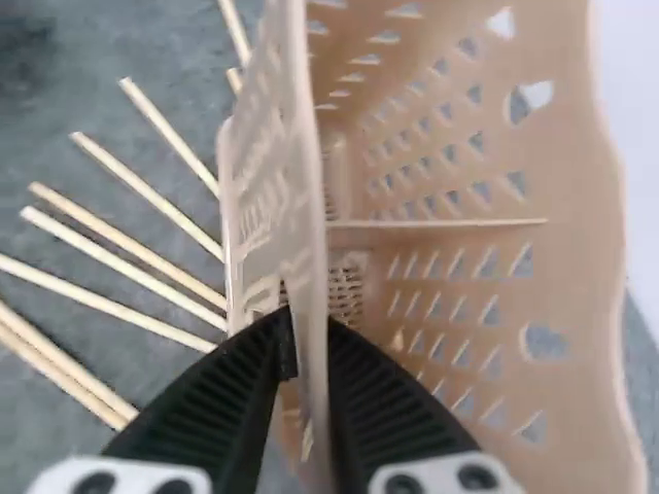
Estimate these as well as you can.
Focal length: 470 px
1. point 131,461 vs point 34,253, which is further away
Point 34,253.
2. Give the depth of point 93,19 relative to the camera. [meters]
0.228 metres.
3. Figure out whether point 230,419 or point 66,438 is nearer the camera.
Point 230,419.
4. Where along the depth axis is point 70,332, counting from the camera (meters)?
0.210 metres.
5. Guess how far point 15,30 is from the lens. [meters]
0.211 metres.
